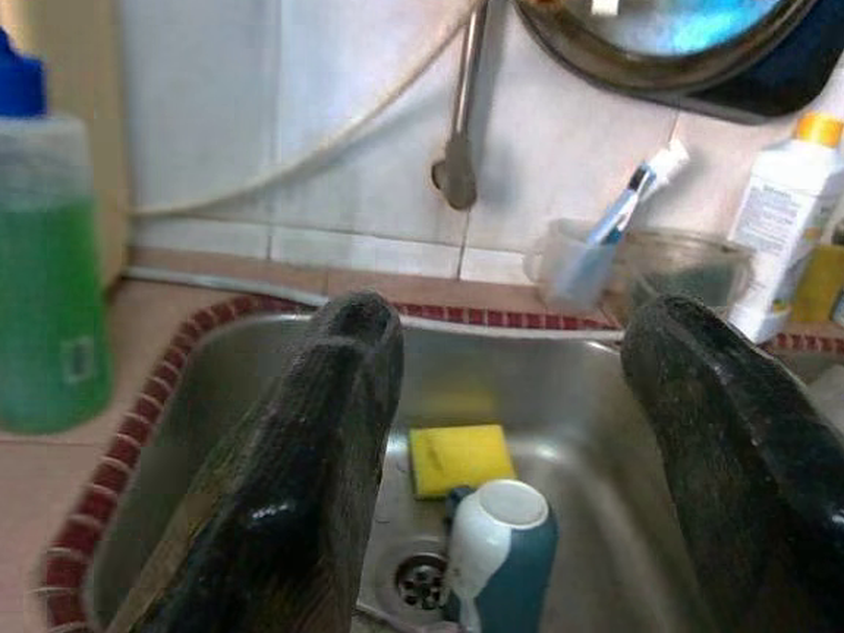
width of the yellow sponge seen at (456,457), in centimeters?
To grasp the yellow sponge seen at (456,457), the gripper must open about 6.0 cm.
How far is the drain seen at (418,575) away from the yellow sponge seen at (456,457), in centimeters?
Taking depth into account, the drain seen at (418,575) and the yellow sponge seen at (456,457) are 11.2 cm apart.
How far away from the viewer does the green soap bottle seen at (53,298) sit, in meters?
The camera sees the green soap bottle seen at (53,298) at a depth of 0.305 m.
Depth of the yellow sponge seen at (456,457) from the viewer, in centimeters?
The yellow sponge seen at (456,457) sits 56.7 cm from the camera.
